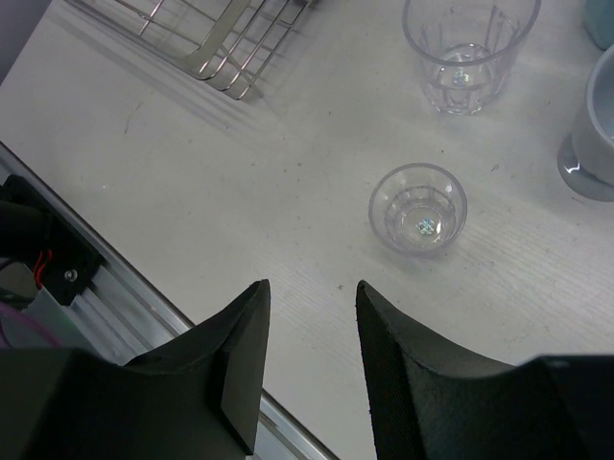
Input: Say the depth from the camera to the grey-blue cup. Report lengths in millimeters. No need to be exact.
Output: approximately 227 mm
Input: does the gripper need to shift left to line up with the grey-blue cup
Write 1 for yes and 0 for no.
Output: 0
